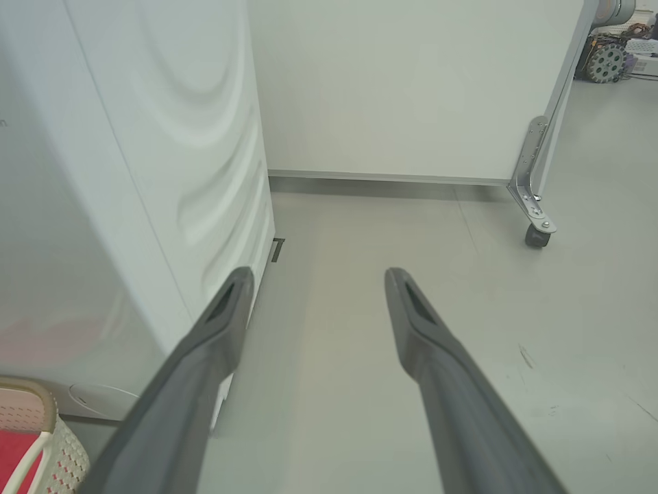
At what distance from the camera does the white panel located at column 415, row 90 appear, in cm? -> approximately 75.4 centimetres
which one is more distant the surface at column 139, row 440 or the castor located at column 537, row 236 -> the castor located at column 537, row 236
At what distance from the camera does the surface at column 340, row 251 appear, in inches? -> approximately 30.6 inches
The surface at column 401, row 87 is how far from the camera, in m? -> approximately 0.752 metres
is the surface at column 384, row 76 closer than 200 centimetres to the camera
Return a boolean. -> true
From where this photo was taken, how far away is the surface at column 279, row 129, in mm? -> approximately 820 millimetres
